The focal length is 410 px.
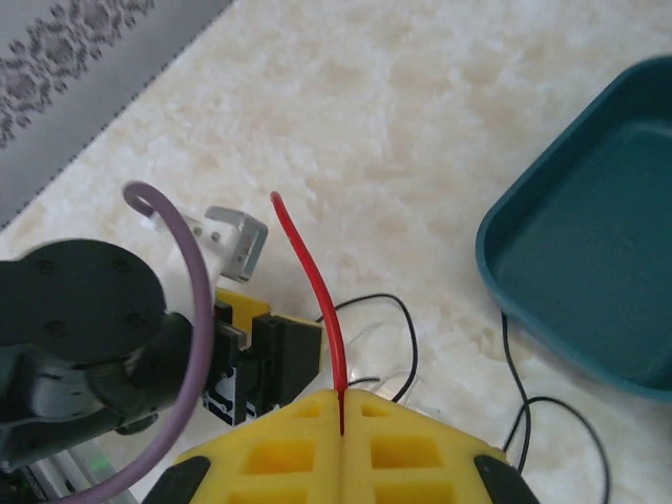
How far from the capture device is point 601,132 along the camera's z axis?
1.126 ft

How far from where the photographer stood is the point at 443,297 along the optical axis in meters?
0.34

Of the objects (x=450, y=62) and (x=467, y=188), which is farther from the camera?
(x=450, y=62)

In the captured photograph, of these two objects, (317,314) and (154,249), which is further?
(154,249)

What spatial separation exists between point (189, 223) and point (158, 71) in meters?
0.43

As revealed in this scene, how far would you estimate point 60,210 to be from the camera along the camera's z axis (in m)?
0.47

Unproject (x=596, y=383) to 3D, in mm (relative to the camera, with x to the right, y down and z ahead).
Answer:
(188, 92, 294)

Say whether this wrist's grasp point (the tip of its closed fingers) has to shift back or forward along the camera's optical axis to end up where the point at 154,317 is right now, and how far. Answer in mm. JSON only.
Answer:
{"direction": "forward", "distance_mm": 76}

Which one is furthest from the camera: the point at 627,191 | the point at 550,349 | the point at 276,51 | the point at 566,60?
the point at 276,51

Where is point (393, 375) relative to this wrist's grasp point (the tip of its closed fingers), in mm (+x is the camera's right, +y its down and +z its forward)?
(44, 59, 234)

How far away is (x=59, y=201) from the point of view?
480 mm

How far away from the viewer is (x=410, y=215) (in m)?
0.38

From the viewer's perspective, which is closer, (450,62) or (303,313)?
(303,313)

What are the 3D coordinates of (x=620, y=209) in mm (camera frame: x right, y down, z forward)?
(231, -38, 332)

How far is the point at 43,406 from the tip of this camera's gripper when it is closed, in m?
0.14

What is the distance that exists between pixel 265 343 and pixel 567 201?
27.3cm

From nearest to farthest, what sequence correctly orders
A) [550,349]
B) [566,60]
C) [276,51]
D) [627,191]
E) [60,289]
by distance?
[60,289]
[550,349]
[627,191]
[566,60]
[276,51]

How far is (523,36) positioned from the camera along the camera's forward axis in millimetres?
424

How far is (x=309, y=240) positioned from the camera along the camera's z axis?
15.29 inches

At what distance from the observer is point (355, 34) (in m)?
0.48

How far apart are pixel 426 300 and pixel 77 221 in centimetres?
39.3

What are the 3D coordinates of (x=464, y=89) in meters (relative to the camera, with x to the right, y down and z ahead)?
(0.130, -0.168, 0.415)

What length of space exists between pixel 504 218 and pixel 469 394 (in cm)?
13.4

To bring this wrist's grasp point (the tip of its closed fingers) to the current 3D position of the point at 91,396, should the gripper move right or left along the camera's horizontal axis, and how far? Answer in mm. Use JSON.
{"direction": "left", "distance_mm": 100}

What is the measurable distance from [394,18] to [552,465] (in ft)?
1.54

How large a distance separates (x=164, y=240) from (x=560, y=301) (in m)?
0.37

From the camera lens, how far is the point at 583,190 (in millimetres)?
345
